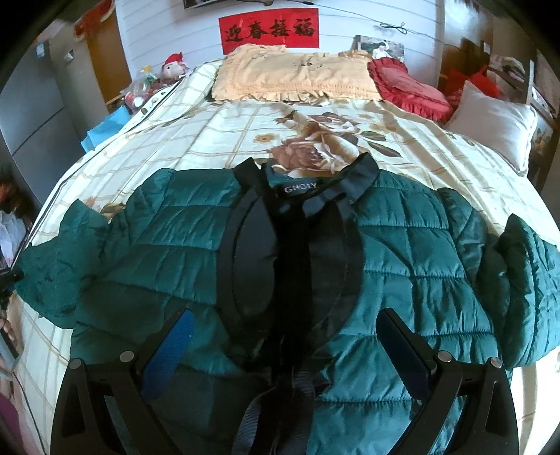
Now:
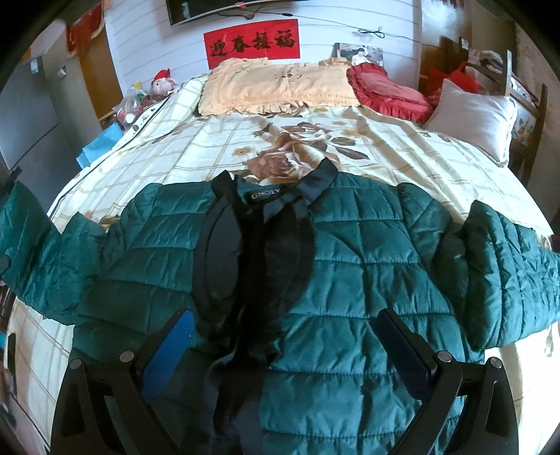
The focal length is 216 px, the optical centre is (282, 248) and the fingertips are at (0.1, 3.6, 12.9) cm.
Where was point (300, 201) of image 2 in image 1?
[344, 200]
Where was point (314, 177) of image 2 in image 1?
[357, 174]
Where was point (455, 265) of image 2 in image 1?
[499, 282]
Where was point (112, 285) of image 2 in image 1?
[115, 289]
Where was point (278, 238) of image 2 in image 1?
[323, 242]
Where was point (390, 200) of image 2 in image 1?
[436, 206]
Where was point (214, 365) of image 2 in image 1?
[254, 402]
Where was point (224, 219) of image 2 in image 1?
[255, 215]
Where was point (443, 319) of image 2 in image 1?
[486, 338]
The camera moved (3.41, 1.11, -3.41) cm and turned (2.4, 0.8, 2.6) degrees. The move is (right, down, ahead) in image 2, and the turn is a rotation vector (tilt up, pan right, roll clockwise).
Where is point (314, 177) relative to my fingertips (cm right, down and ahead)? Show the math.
Same point in image 1: (357, 174)
Lens distortion: too large to triangulate
Estimated depth: about 24.9 cm
Right of the camera: about 3.9 cm
Down from the camera: about -8.5 cm
Offset = (right, down, depth) - fingertips = (3.9, -8.5, 24.9) - (0.1, 3.6, 12.9) = (3.8, -12.1, 12.0) cm
Would the fingertips close on that exact spot? no
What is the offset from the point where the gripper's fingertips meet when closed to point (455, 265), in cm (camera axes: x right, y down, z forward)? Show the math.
Same point in image 1: (499, 282)
Lens distortion: too large to triangulate
Estimated depth: about 15.4 cm
Right of the camera: about 16.3 cm
Down from the camera: about 1.5 cm
Offset = (right, down, depth) - fingertips = (16.3, 1.5, 15.4) - (0.1, 3.6, 12.9) = (16.2, -2.1, 2.5) cm
Would the fingertips close on that exact spot? no
